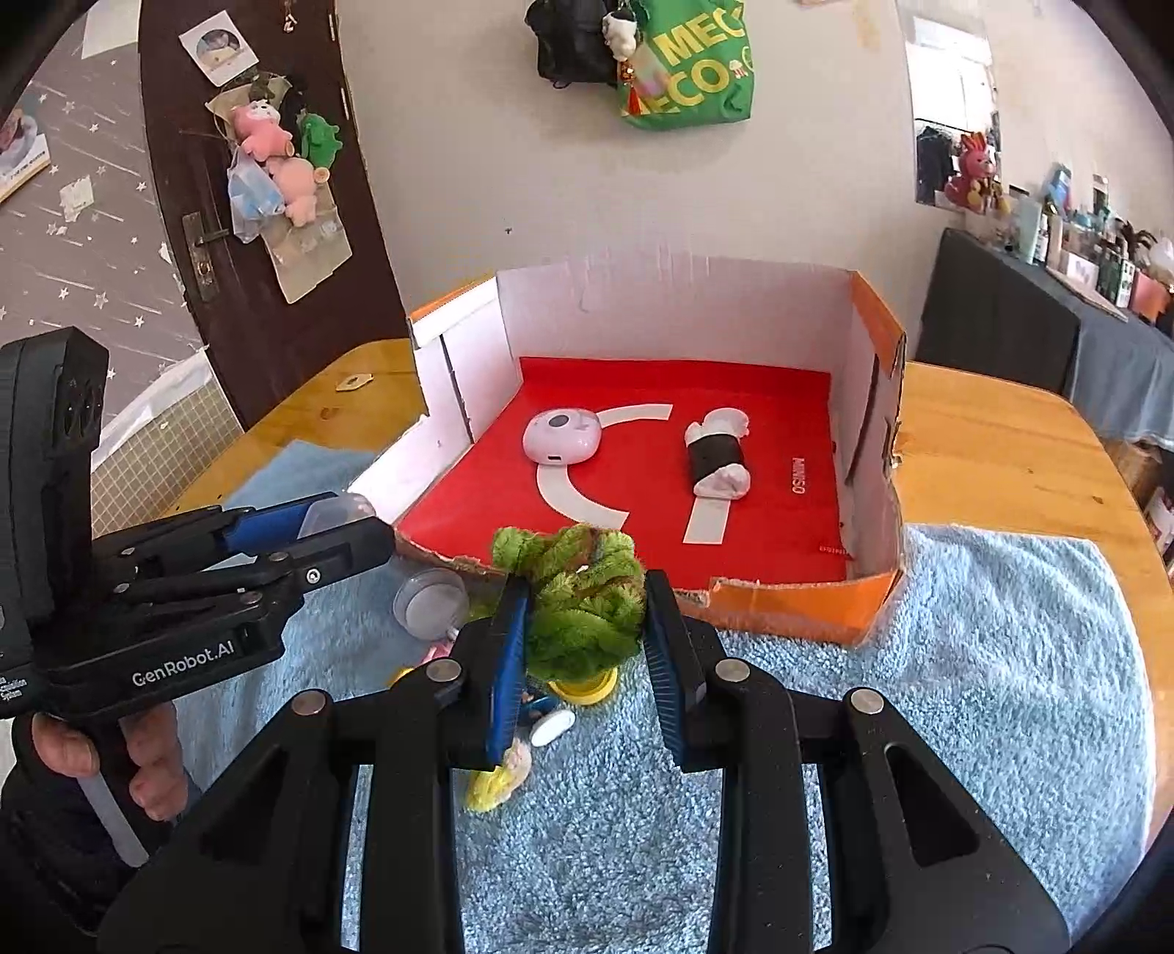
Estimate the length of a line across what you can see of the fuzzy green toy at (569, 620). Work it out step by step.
True size ≈ 3.8 cm
Edge pixels: (565, 527), (573, 681)
Size in the image = √((573 - 565)² + (681 - 527)²) = 154 px
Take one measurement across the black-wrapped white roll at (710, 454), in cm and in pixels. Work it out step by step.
True size ≈ 3.2 cm
Edge pixels: (689, 455), (742, 453)
Size in the image = √((742 - 689)² + (455 - 453)²) = 53 px
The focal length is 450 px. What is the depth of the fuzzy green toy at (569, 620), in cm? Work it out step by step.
Distance = focal length × true size / size in the image = 450 × 3.8 / 154 = 11.1 cm
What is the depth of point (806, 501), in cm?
23.7
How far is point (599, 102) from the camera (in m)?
0.945
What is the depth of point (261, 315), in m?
1.025
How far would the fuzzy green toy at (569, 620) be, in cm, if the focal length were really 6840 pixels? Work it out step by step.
Distance = focal length × true size / size in the image = 6840 × 3.8 / 154 = 168.8 cm
